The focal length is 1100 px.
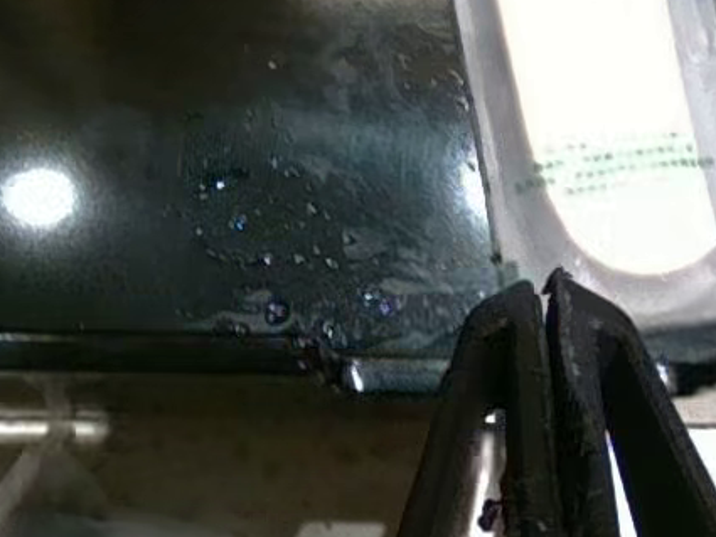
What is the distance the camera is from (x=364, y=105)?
16.3 cm

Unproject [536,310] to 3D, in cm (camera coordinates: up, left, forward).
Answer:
(-0.5, -2.1, 12.5)

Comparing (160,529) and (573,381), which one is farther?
(160,529)

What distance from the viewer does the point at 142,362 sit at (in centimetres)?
11.1

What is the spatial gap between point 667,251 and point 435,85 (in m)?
0.04

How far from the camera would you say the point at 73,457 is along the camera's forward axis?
0.510ft

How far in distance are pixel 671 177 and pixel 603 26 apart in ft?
0.08

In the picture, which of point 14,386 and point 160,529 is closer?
point 14,386

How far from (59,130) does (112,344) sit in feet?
0.20

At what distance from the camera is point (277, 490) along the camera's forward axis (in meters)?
0.16

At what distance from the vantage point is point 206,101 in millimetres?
163

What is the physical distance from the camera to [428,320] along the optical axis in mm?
154

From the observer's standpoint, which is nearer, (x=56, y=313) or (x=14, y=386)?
(x=14, y=386)

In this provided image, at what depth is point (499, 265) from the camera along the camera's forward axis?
0.16 meters

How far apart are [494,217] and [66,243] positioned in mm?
60

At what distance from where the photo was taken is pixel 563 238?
152 mm

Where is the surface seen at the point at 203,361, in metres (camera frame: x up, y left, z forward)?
(-0.010, 0.016, 0.113)

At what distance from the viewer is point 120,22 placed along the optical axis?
16.7cm

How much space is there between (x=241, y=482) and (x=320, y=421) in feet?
0.05

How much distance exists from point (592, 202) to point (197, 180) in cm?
5.6

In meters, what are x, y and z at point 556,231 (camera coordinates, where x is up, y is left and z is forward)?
(0.005, -0.028, 0.152)
